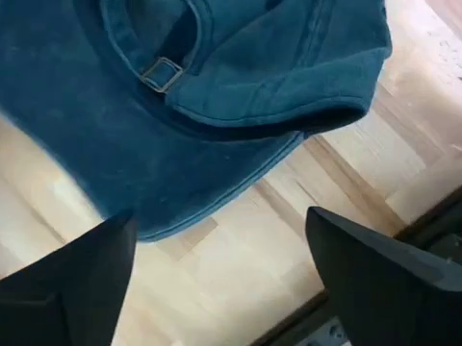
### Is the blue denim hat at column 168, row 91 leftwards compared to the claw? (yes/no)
yes

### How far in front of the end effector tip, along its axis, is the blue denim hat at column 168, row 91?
about 8.9 cm

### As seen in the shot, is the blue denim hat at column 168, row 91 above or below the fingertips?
above

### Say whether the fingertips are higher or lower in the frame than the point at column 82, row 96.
lower

